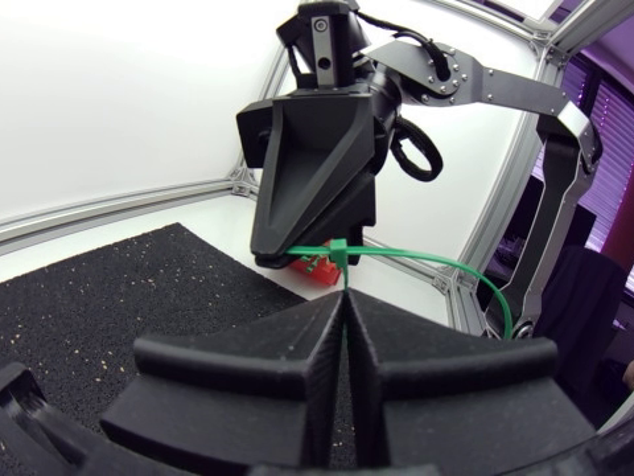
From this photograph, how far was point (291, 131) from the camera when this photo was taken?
13.9cm

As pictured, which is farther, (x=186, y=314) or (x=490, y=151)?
(x=490, y=151)

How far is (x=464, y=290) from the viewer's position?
69.8 centimetres

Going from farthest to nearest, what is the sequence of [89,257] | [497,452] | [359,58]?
[89,257] > [359,58] > [497,452]

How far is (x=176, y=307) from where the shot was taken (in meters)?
0.37

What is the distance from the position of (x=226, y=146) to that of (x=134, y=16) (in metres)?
0.49

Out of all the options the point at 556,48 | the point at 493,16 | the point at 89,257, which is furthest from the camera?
the point at 493,16

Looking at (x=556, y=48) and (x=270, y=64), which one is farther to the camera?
(x=270, y=64)

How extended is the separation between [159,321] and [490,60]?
3.008 feet

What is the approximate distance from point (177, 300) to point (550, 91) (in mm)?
534

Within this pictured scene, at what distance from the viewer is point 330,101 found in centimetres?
12.8

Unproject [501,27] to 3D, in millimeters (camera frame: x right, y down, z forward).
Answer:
(491, -569, 547)

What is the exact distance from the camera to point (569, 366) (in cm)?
75.0

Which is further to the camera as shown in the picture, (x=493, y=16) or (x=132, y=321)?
(x=493, y=16)

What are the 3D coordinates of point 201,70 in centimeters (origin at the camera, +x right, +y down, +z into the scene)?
(-27.0, -36.7, 56.4)

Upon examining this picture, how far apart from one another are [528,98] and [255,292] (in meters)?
0.46

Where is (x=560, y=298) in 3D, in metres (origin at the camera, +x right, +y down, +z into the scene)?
(0.804, 0.222, 0.746)

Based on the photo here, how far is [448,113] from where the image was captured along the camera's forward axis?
0.68 meters

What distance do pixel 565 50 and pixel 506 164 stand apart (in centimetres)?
37.5

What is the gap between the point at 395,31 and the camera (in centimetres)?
18.5

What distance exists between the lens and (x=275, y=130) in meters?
0.13

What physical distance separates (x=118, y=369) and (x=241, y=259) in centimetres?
34.3

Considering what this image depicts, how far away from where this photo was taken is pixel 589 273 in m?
0.69
